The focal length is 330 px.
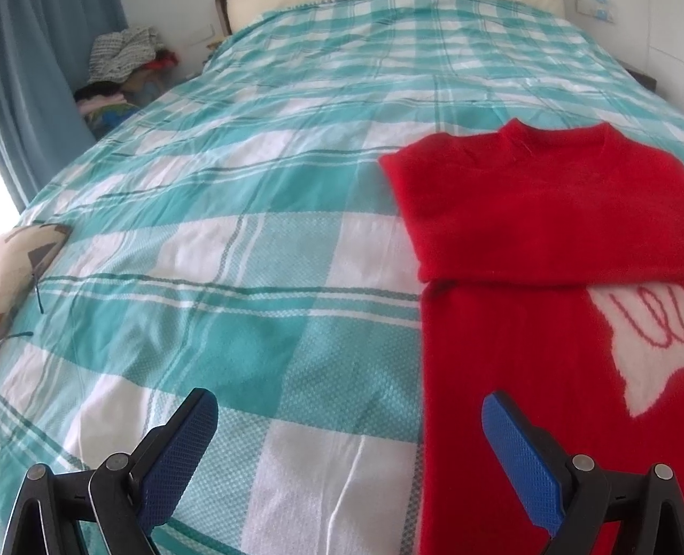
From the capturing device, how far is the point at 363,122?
36.5cm

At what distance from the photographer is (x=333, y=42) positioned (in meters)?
0.96

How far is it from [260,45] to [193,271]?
128.6 centimetres

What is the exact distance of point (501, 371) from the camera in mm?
150

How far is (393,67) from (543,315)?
0.69 meters

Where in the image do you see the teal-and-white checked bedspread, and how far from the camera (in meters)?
(245, 243), 0.261 meters

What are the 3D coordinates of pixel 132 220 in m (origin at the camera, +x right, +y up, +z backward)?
(-0.256, 0.074, -0.343)

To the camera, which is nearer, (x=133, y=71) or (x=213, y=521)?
(x=213, y=521)

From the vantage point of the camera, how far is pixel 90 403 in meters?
0.18

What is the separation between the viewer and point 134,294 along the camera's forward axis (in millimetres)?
249

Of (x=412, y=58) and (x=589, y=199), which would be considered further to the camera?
(x=412, y=58)

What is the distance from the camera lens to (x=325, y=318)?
0.650 feet

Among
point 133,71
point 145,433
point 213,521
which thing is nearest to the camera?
point 213,521

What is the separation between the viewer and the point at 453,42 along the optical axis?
80.5cm

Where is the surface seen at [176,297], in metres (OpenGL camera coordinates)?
(-0.130, -0.014, -0.236)

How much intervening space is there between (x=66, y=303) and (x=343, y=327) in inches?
12.25

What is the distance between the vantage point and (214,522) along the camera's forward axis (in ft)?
0.40

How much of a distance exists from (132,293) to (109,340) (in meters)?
0.05

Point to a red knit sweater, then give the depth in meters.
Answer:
(566, 243), 0.191 meters
